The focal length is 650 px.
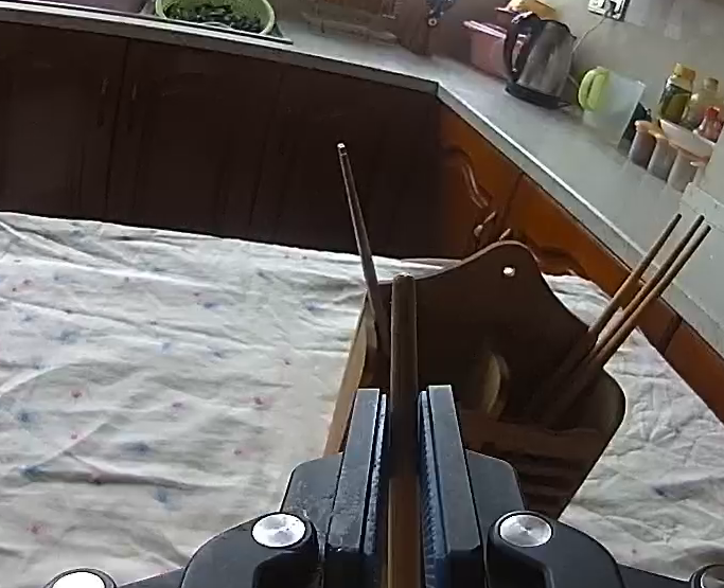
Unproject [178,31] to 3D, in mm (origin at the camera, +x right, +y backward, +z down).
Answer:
(-394, -1266, -546)

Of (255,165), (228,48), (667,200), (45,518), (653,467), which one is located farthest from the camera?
(255,165)

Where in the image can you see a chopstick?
(401, 560)

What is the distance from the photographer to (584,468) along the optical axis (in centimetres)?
35.0

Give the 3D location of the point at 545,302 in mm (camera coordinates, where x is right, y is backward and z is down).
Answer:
(106, -369, 6)

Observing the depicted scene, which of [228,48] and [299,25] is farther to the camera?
[299,25]

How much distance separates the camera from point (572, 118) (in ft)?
5.070

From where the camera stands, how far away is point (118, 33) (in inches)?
48.65

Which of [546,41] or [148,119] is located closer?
[148,119]

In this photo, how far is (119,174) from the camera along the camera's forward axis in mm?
1414

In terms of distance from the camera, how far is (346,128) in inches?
57.96

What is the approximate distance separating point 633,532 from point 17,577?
1.333 feet

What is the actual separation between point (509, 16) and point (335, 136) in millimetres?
707

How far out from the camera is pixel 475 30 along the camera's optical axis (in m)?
1.814

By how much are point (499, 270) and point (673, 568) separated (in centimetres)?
26.4

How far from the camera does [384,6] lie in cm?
170.6

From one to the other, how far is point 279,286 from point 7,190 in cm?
109.1

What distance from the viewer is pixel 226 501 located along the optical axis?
0.379 metres
